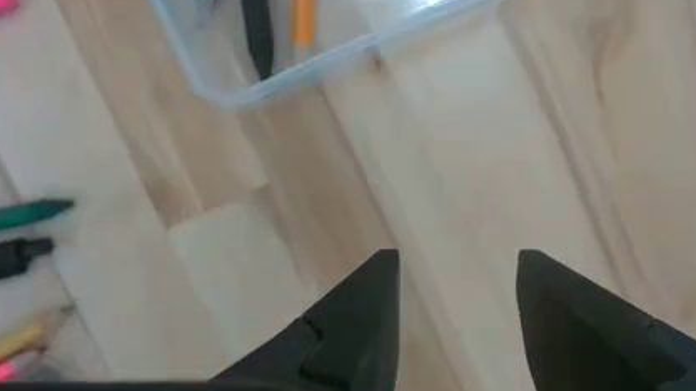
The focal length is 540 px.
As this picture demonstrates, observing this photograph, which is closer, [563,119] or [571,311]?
[571,311]

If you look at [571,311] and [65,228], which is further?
[65,228]

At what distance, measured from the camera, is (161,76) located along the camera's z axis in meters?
0.217

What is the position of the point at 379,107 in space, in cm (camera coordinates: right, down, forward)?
(1.3, -3.5, 21.6)

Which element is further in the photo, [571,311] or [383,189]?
[383,189]

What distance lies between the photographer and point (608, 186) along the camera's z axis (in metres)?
0.215

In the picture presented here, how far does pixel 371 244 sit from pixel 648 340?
0.157m

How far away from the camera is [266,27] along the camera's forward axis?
20.9cm

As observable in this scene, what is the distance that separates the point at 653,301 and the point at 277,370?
0.682 ft

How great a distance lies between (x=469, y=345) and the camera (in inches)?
8.69

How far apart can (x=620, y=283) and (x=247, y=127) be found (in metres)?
0.165

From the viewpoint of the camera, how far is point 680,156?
21.3cm

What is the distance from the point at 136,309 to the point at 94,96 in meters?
0.084

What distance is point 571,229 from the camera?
0.216 m

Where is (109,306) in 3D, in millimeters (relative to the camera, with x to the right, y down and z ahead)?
(-92, 43, 224)

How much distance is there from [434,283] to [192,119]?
0.115m

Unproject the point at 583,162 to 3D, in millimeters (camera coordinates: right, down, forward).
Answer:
(97, -13, 214)

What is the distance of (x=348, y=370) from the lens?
0.062m

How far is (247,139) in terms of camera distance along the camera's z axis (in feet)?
0.715

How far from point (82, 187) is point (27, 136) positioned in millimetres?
28

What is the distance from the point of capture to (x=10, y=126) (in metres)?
0.220
